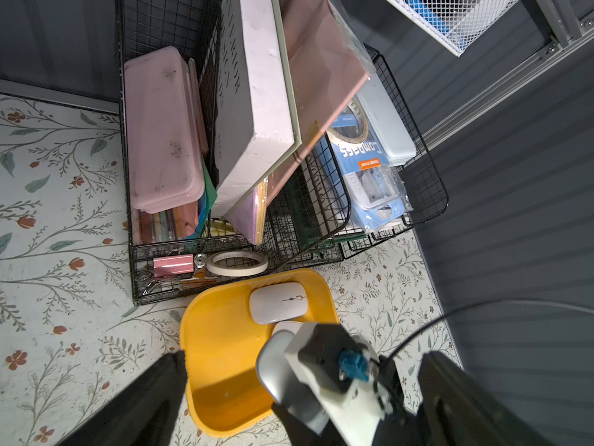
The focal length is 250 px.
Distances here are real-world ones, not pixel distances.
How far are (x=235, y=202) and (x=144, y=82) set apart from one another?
7.24 inches

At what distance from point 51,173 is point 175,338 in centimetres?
27.3

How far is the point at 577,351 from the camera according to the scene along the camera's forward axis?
1.691 feet

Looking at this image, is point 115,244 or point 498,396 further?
point 498,396

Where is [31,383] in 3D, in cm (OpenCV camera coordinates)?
(-28.8, 16.3, 27.2)

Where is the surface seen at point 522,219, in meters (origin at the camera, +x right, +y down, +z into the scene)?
(0.529, -0.008, 0.582)

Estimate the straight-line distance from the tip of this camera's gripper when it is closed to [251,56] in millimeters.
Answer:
226

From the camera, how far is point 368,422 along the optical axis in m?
0.16

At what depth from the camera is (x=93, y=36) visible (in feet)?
1.13

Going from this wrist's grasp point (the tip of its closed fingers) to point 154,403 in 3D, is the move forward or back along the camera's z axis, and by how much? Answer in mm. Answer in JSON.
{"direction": "back", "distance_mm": 17}

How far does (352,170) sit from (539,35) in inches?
22.35

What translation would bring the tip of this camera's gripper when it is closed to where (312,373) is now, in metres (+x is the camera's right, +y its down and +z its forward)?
(0.009, 0.039, 0.063)

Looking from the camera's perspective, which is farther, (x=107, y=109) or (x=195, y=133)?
(x=107, y=109)

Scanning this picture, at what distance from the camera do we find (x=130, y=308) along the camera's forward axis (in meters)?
0.34

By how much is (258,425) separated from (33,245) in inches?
14.50

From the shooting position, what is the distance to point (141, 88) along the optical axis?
32.3cm

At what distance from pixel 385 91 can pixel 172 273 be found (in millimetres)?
438

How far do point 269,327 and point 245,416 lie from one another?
120 millimetres

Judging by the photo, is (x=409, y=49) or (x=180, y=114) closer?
(x=180, y=114)

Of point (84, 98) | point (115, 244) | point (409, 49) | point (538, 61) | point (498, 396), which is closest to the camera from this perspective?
point (115, 244)

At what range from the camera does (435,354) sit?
0.09 meters

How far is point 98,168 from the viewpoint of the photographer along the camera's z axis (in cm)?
37.5

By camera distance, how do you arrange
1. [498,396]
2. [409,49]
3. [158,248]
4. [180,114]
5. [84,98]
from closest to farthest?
[180,114] → [158,248] → [84,98] → [409,49] → [498,396]

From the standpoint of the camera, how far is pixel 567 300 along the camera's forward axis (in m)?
0.53

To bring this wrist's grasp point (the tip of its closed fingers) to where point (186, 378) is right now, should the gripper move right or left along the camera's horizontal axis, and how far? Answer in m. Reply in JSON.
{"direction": "left", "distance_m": 0.044}

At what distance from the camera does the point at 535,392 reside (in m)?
0.58

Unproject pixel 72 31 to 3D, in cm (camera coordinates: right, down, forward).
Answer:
(-29.8, -23.8, 33.3)
